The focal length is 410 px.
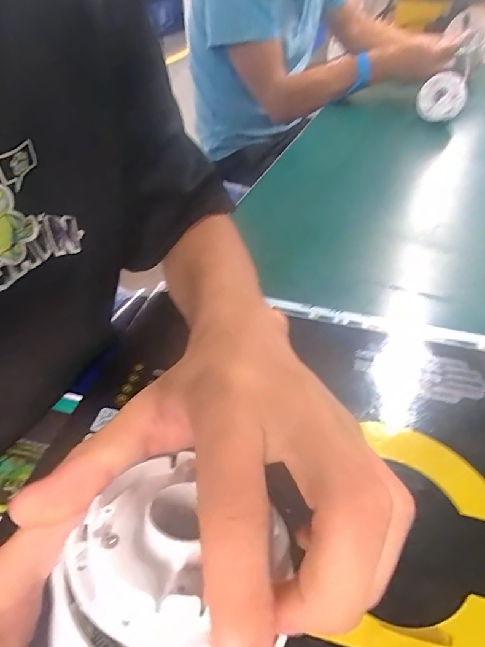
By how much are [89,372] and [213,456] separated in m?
0.23

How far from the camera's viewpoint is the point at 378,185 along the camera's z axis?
877 millimetres

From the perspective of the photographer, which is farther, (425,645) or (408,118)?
(408,118)

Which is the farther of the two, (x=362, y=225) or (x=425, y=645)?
(x=362, y=225)

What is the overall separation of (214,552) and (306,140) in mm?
1014

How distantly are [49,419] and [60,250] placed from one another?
0.13 m

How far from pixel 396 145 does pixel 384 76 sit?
0.15m

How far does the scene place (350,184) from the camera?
93.3 cm

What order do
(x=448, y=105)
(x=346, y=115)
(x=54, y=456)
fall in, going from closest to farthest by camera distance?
1. (x=54, y=456)
2. (x=448, y=105)
3. (x=346, y=115)

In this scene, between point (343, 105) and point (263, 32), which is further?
point (343, 105)

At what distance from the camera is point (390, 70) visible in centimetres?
82.3

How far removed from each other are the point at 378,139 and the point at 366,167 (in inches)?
2.46

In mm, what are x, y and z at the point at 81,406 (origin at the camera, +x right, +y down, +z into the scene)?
(-126, 65, 322)

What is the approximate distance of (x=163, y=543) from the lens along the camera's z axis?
0.402ft

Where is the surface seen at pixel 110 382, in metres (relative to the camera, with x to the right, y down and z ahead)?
(-0.106, 0.047, 0.329)

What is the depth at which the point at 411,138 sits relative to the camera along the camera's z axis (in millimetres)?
776

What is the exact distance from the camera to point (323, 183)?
98.1 cm

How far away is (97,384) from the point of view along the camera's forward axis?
0.33 m

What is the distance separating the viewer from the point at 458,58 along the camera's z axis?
2.684ft

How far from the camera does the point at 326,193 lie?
0.98 meters

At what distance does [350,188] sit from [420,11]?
2.122 ft

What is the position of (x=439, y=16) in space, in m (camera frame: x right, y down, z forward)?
(0.518, -0.805, 1.080)

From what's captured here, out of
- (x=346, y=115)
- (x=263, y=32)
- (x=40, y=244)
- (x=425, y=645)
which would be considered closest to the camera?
(x=425, y=645)
